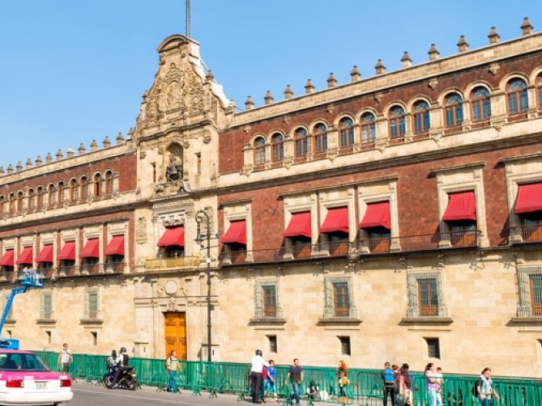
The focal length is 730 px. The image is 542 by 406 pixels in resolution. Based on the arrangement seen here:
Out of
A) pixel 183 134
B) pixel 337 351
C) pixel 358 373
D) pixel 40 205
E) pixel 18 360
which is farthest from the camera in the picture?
pixel 40 205

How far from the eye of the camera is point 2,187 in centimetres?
5388

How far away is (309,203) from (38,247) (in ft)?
76.5

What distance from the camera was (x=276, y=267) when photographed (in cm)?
3506

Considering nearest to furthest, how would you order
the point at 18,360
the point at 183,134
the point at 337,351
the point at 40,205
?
the point at 18,360
the point at 337,351
the point at 183,134
the point at 40,205

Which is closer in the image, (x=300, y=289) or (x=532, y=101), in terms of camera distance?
(x=532, y=101)

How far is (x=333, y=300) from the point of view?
1294 inches

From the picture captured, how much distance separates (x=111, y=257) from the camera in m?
44.0

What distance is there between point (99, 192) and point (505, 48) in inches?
1064

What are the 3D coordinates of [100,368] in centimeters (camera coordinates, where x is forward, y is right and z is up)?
(3345, -773, -752)

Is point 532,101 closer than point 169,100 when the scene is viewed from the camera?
Yes

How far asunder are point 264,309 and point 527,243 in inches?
529

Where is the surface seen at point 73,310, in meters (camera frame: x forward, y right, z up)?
(45.73, -12.30, -6.67)

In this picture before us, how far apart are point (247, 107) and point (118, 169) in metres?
10.8

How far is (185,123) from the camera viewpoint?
40.5m

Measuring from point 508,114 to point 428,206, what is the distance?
16.1 ft

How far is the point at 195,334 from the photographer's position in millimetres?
38172

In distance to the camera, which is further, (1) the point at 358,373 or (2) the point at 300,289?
(2) the point at 300,289

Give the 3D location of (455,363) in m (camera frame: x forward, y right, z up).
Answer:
(28.70, 7.21, -6.27)

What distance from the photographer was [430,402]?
70.6 ft

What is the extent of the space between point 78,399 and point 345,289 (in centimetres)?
1322

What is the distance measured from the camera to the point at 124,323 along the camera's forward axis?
42.3 m

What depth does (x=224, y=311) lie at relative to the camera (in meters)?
37.3
